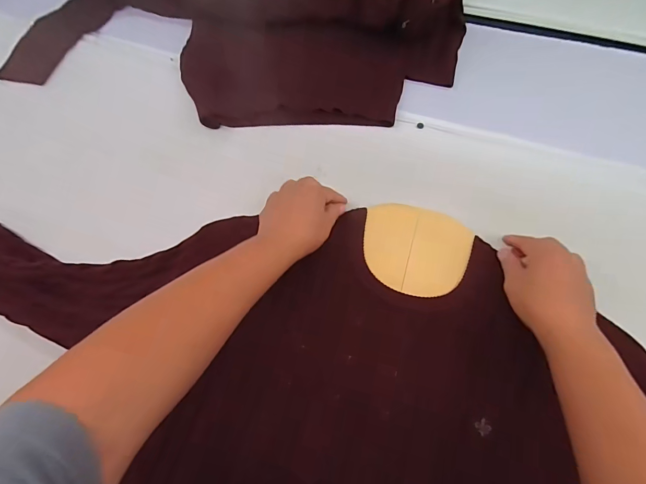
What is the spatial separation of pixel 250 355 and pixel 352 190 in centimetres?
26.9

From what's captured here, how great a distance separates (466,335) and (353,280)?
14.5 centimetres

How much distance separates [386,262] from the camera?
470 mm

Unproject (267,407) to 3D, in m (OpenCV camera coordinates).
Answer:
(-0.064, 0.190, 0.410)

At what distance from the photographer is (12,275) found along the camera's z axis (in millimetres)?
466

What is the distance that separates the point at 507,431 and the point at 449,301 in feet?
0.477

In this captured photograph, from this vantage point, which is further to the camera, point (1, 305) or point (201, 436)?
point (1, 305)

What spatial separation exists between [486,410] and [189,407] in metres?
0.324

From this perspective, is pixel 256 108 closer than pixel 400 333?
No

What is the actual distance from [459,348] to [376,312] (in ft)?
0.333

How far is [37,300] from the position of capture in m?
0.470

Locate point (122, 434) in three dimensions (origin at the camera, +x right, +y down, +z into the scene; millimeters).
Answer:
(-128, 123, 224)

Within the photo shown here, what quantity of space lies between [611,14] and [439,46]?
33.9 cm

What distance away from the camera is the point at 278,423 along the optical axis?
40.7 cm

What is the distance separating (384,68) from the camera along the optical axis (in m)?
0.610

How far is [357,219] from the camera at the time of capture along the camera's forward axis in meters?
0.491

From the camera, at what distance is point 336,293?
449mm

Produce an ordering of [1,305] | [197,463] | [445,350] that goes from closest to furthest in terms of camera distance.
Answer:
[197,463] < [445,350] < [1,305]

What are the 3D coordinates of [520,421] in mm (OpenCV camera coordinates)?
(207, 188, 383)

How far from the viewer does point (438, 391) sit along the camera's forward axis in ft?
1.339

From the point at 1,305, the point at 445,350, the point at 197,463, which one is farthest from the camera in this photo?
the point at 1,305

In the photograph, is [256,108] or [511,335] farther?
[256,108]

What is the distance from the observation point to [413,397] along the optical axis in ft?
1.337
